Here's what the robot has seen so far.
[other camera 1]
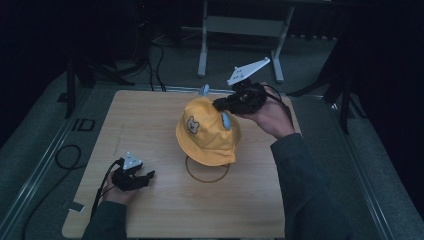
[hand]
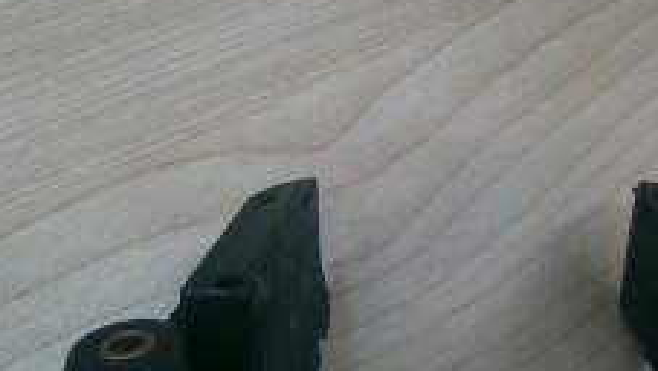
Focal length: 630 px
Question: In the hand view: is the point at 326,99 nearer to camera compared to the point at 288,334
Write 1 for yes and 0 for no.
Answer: 0

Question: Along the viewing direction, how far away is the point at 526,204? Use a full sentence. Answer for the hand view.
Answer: The point at 526,204 has a depth from the camera of 0.118 m.

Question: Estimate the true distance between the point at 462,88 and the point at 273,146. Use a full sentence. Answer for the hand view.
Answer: Measured point to point, the point at 462,88 and the point at 273,146 are 0.041 m apart.

